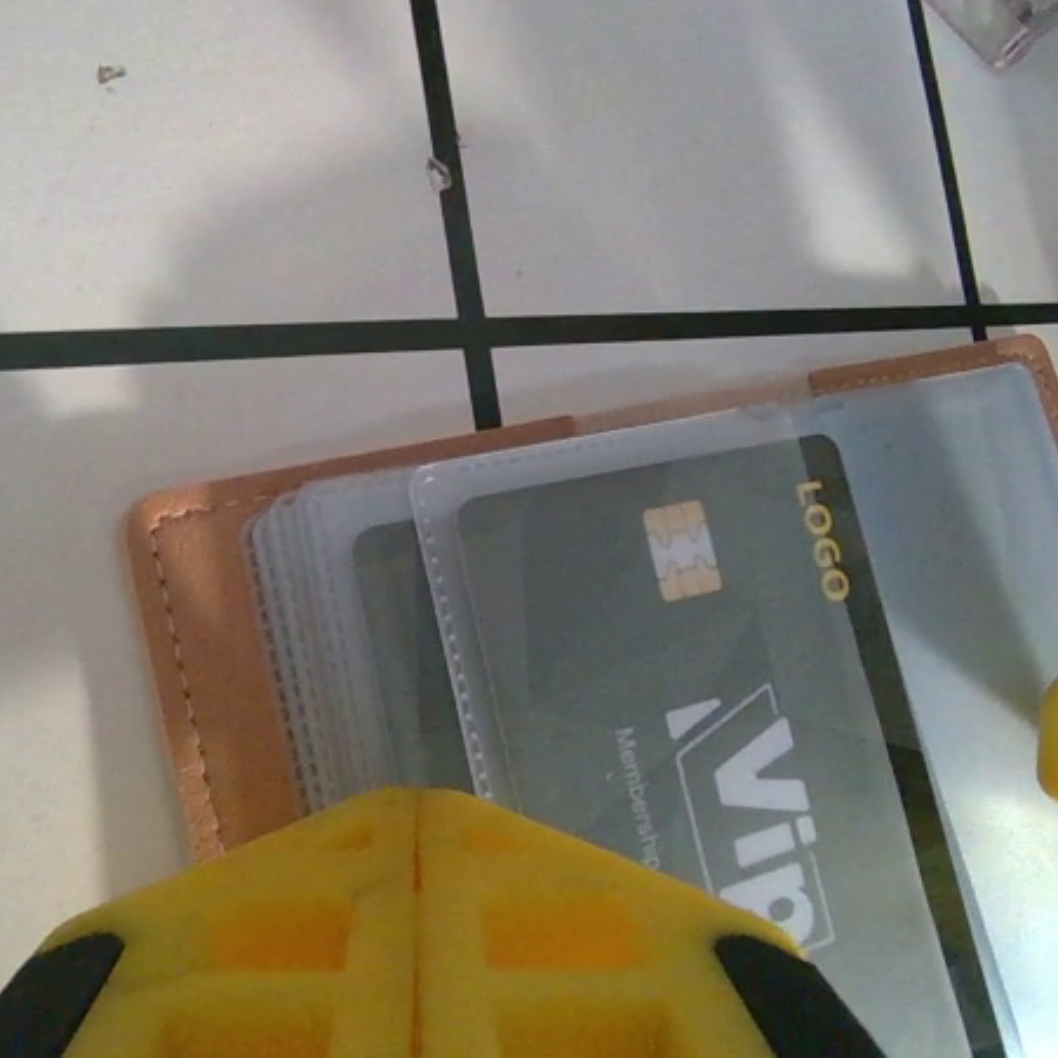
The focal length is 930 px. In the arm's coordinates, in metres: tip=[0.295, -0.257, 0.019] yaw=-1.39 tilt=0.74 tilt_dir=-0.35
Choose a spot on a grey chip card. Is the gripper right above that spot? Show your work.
Grey chip card: pixel (708, 680)
Where the gripper would land: (363, 817)
Offset right in the image ≈ 0.039 m
Offset up in the image ≈ 0.015 m
Image right, in the arm's axes = (cos(yaw), sin(yaw)) = (cos(-1.39), sin(-1.39)) = (0.180, -0.984)
Image up, in the arm's axes = (-sin(yaw), cos(yaw)) = (0.984, 0.180)
Move = offset right · image right + offset up · image up = 0.039 · (0.180, -0.984) + 0.015 · (0.984, 0.180) = (0.022, -0.036) m
New position = tip + move = (0.295, -0.257) + (0.022, -0.036) = (0.317, -0.293) m
Distance to move = √(0.022² + (-0.036)²) = 0.042 m
Lined up (within 0.02 m)? 0.042 ≥ 0.02, so no
